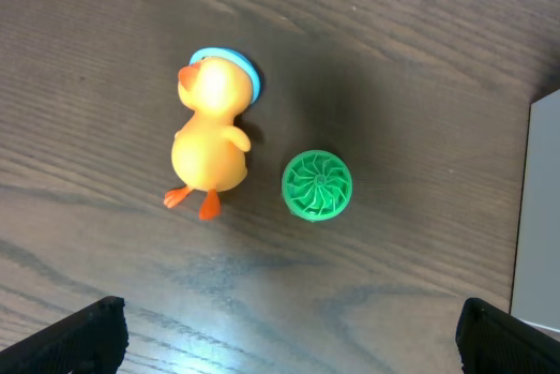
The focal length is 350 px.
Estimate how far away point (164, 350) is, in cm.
24.9
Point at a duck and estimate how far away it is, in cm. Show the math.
Position in the image: (218, 84)
Edges: (203, 220), (222, 48)
Apparent size = sqrt((222 - 203)**2 + (220 - 48)**2) = 173 px
Physical size ~ 12.0 cm
Distance = focal length * physical size / apparent size = 350 * 12.0 / 173 = 24.3 cm
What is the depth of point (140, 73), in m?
0.28
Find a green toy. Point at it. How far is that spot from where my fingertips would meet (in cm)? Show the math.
Where the fingertips would meet: at (283, 317), depth ~ 9.5 cm
Green toy: at (317, 177), depth ~ 24.9 cm
Forward = object depth - fingertip depth = 24.9 - 9.5 = 15.4 cm
Right of the fingertips ~ 2.2 cm
Down from the fingertips ~ -4.6 cm
Distance = sqrt(forward**2 + right**2 + down**2) = sqrt(15.4**2 + 2.2**2 + (-4.6)**2) = 16.2 cm
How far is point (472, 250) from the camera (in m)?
0.28
